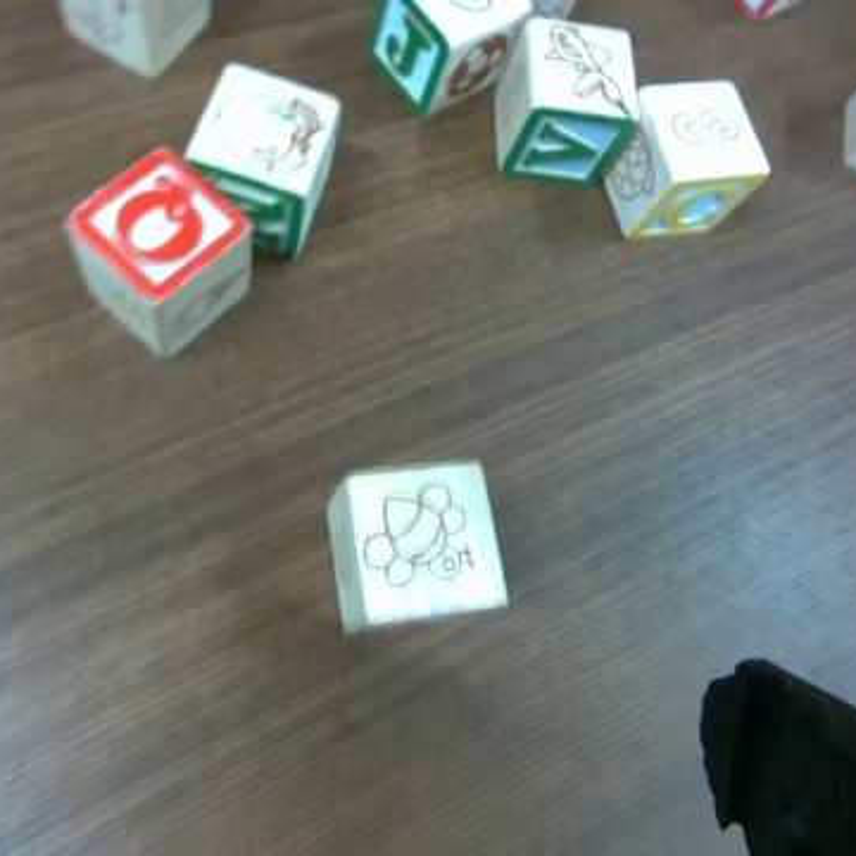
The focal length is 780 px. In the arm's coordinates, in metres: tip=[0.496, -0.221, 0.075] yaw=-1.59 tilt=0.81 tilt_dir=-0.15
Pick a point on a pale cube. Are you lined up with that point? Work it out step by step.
Pale cube: at (267, 129)
Spot straight below the gripper: (301, 706)
Offset right in the picture: about -0.014 m
Offset up in the picture: about 0.130 m
Picture right, in the arm's axes = (cos(yaw), sin(yaw)) = (cos(-1.59), sin(-1.59)) = (-0.019, -1.000)
Picture up, in the arm's axes = (-sin(yaw), cos(yaw)) = (1.000, -0.019)
Move = offset right * picture right + offset up * picture up = -0.014 * (-0.019, -1.000) + 0.130 * (1.000, -0.019) = (0.130, 0.012) m
Goal = tip + move = (0.496, -0.221) + (0.130, 0.012) = (0.626, -0.209) m
Distance to move = sqrt(0.130^2 + 0.012^2) = 0.131 m
Lined up (within 0.02 m)? 0.131 >= 0.02, so no
